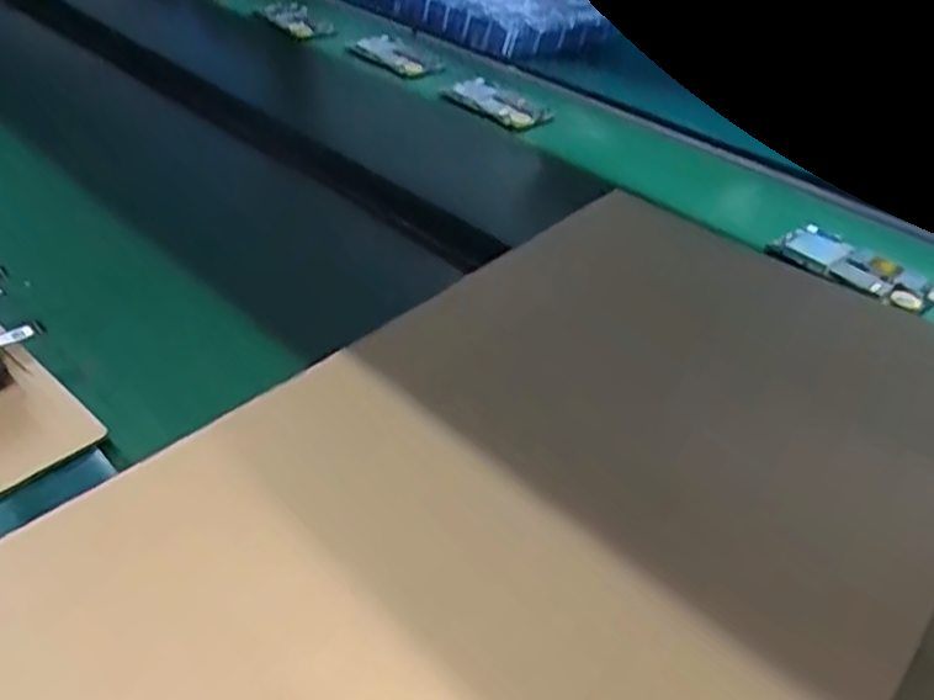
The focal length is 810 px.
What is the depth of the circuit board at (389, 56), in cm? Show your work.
Opposite edges: (347, 47), (442, 67)
Physical size ≈ 11.3 cm
Size in the image = √((442 - 347)² + (67 - 47)²) = 97 px
Distance from the camera = focal length · physical size / size in the image = 810 · 11.3 / 97 = 94.4 cm
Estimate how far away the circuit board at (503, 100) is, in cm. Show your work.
Opposite edges: (454, 82), (542, 124)
Physical size ≈ 10.1 cm
Size in the image = √((542 - 454)² + (124 - 82)²) = 98 px
Distance from the camera = focal length · physical size / size in the image = 810 · 10.1 / 98 = 83.5 cm
